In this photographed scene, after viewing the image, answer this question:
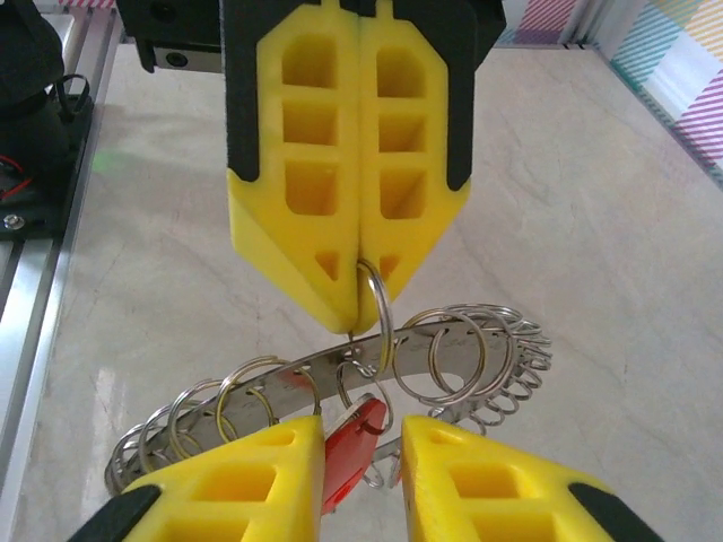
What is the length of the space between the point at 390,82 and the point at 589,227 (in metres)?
0.438

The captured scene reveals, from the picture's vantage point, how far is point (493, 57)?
65.4 centimetres

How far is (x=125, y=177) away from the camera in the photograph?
1.416 ft

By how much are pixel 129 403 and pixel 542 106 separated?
587mm

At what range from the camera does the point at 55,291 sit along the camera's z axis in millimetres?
352

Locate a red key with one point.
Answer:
(351, 451)

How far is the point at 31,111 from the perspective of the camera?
36.8 centimetres

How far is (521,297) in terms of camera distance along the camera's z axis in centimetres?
40.0

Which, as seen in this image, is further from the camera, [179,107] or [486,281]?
[179,107]

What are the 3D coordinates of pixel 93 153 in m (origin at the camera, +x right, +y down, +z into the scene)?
(-0.267, -0.121, 0.446)

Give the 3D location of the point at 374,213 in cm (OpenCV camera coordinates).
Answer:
(0.4, -1.2, 9.1)

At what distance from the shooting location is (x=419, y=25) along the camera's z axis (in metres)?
0.091

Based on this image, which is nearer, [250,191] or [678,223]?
[250,191]

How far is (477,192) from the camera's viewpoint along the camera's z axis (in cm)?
47.5

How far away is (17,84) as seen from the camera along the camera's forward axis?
0.340m

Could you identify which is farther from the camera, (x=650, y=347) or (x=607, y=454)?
(x=650, y=347)

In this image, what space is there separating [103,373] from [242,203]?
29.8 cm

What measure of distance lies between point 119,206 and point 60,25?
0.345 m
